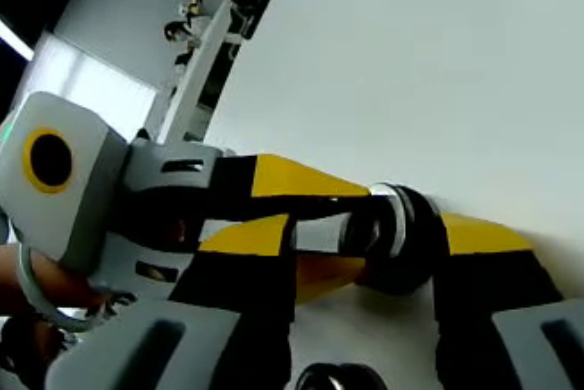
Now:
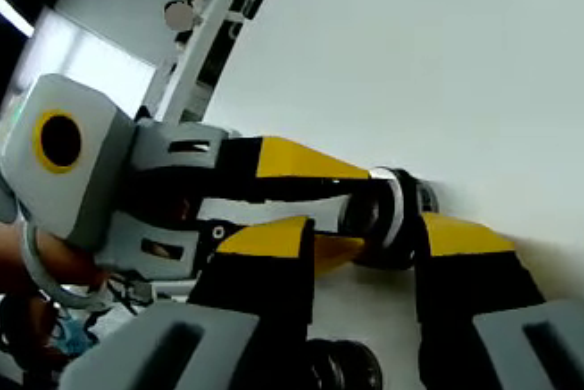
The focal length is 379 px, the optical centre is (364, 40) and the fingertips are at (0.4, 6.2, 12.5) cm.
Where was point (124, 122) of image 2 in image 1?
[116, 142]
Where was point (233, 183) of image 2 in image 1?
[227, 203]
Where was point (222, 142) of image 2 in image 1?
[216, 161]
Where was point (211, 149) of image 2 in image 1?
[205, 168]
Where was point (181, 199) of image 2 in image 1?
[176, 220]
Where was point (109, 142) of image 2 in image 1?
[101, 162]
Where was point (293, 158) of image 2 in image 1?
[289, 176]
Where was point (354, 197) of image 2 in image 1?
[354, 215]
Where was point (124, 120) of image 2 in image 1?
[116, 140]
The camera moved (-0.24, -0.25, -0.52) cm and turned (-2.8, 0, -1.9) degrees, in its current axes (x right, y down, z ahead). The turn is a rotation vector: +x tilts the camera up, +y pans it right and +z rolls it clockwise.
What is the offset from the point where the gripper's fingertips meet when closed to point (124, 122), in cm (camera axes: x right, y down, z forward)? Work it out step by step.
Match in image 1: (116, 142)
Lens distortion: too large to triangulate
Depth: about 14.6 cm
Right of the camera: about -11.1 cm
Down from the camera: about 3.8 cm
From the fingertips = (right, down, depth) - fingertips = (-11.1, 3.8, 14.6) - (0.4, 6.2, 12.5) = (-11.5, -2.4, 2.1) cm
Between the fingers? no
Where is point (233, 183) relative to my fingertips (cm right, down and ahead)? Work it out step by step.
Match in image 1: (227, 203)
Lens distortion: too large to triangulate
Depth: about 14.8 cm
Right of the camera: about -5.7 cm
Down from the camera: about 6.1 cm
From the fingertips = (right, down, depth) - fingertips = (-5.7, 6.1, 14.8) - (0.4, 6.2, 12.5) = (-6.1, -0.1, 2.3) cm
Between the fingers? no
